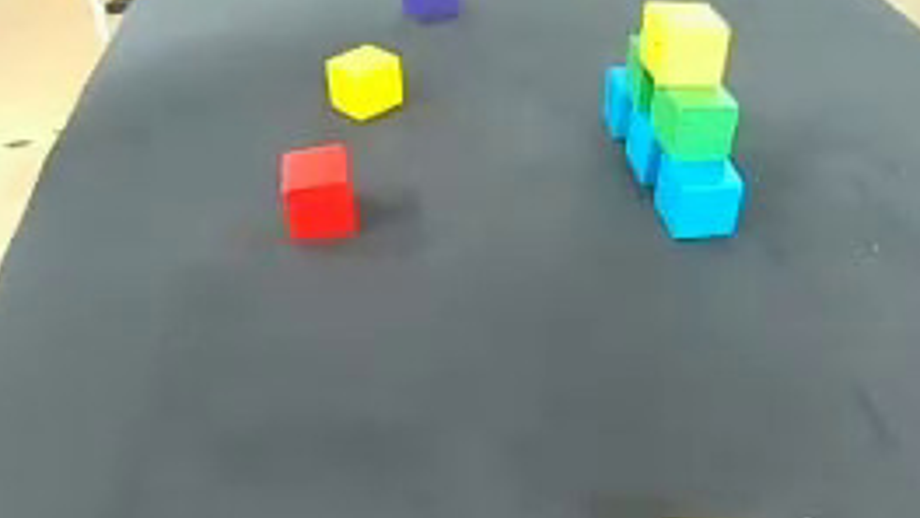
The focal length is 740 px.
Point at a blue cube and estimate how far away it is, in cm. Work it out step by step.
Position in the image: (701, 194)
Endpoints: (655, 199), (743, 199)
Apparent span = 743 - 655 = 88 px
True span ~ 4.0 cm
Depth = focal length * true span / apparent span = 740 * 4.0 / 88 = 33.6 cm
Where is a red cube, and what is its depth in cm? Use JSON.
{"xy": [313, 176], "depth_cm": 31.4}
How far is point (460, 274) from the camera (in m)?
0.314
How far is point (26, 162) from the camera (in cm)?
172.0
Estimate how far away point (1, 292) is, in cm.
31.3
